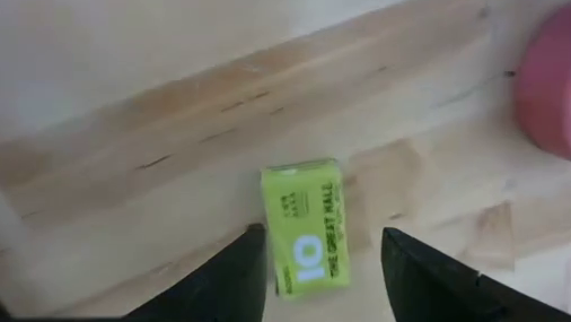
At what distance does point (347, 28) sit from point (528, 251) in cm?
14.3

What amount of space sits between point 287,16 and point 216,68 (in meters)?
0.030

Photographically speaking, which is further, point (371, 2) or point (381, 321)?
point (381, 321)

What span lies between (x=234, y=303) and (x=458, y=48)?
12.2cm

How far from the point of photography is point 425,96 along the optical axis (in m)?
0.141

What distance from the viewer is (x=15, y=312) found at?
0.151m

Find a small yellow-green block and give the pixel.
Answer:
(306,240)

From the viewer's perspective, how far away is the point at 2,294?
14.7 centimetres

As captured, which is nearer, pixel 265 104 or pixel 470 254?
pixel 265 104

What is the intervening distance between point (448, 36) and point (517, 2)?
0.091ft

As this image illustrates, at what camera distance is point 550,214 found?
0.170 meters

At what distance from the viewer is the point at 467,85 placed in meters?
0.142

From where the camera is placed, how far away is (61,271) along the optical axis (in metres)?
0.147

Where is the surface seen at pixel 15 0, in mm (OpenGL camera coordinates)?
(-82, 48, -113)

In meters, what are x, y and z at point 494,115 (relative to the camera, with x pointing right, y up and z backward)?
(0.086, 0.018, -0.148)

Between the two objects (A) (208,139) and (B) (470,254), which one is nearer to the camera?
(A) (208,139)

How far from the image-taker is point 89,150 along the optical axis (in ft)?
0.434

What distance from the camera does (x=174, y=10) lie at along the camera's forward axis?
12.0 cm
